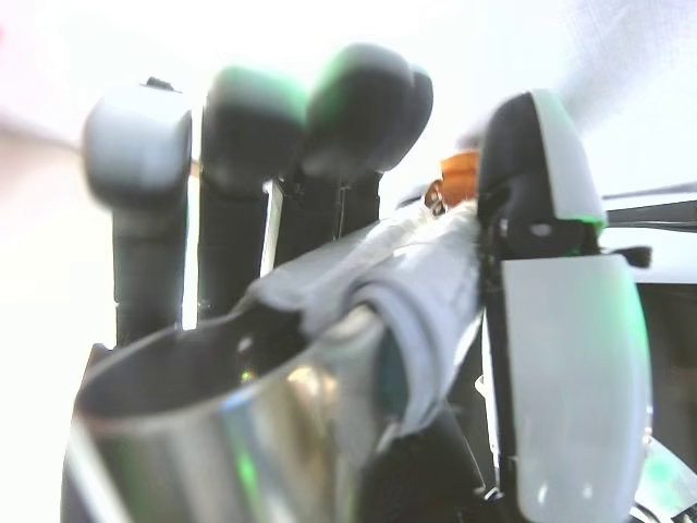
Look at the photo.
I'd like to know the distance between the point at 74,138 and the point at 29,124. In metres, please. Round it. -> 0.03 metres.
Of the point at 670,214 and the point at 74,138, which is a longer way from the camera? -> The point at 74,138.
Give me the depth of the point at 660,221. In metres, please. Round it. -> 0.22 metres.
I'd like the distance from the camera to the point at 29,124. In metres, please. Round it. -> 0.25 metres.
